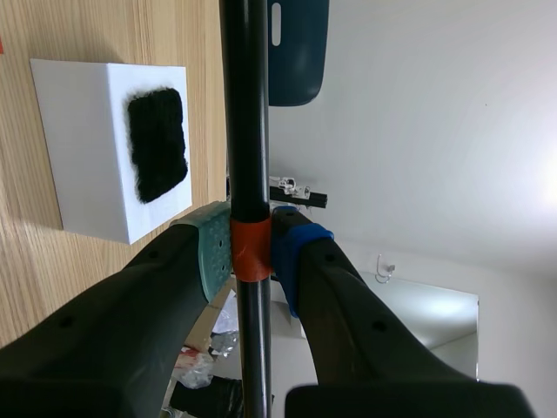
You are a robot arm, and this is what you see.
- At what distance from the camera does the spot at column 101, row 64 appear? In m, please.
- Approximately 0.248 m.
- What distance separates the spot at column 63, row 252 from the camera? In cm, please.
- 33.6 cm from the camera.
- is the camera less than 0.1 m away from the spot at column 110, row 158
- no
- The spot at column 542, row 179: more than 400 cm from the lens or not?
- no
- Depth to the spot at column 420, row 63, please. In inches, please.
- That's 48.4 in.
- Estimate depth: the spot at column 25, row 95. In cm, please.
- About 27.3 cm.
